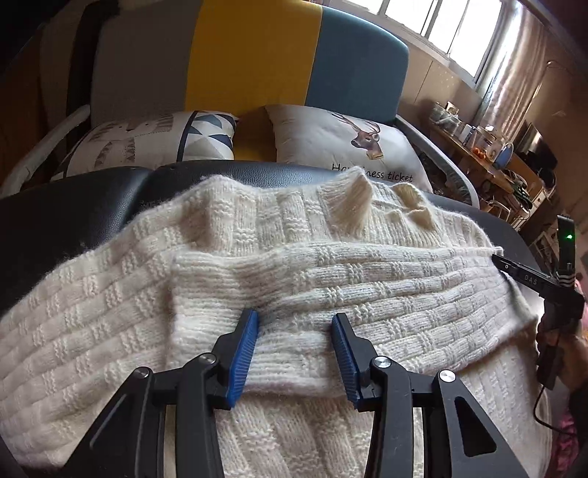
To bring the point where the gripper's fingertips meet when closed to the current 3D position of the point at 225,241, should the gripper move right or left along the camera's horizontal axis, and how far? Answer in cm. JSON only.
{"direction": "left", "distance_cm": 4.3}

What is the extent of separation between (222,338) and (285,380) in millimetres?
37

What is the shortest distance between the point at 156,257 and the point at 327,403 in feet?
0.43

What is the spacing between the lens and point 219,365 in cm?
7.5

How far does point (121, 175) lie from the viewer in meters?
0.19

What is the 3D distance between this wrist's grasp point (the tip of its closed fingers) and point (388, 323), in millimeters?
62

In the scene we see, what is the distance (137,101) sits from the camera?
45.8 cm

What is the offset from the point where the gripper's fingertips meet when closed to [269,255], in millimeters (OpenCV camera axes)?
(-15, -36, 10)

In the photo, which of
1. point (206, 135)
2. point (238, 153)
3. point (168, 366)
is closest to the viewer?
point (168, 366)

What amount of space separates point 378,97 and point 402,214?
2.373ft

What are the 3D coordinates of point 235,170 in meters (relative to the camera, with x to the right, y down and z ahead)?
(-0.063, -0.094, 0.224)

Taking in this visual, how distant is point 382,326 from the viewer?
132mm

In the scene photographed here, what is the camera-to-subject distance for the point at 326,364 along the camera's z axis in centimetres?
10.8

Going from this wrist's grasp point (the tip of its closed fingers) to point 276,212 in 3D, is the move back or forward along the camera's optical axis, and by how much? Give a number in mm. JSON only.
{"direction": "forward", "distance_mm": 41}

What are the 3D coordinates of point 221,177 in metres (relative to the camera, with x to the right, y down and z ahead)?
(-0.056, -0.063, 0.161)

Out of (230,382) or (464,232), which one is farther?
(464,232)

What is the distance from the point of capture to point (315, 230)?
173 mm

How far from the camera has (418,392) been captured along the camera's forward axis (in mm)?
63

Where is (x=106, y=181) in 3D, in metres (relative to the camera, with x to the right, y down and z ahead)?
(-0.213, -0.087, 0.180)

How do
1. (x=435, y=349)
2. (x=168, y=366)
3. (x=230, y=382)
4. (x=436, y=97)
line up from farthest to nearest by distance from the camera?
1. (x=436, y=97)
2. (x=435, y=349)
3. (x=168, y=366)
4. (x=230, y=382)

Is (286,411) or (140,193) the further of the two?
(140,193)

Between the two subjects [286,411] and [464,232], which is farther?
[464,232]

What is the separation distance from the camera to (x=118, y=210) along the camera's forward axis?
0.16 m

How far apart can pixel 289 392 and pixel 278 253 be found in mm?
83

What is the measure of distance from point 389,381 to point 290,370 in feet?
0.18

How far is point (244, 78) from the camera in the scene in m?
0.52

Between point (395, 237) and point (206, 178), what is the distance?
19.4cm
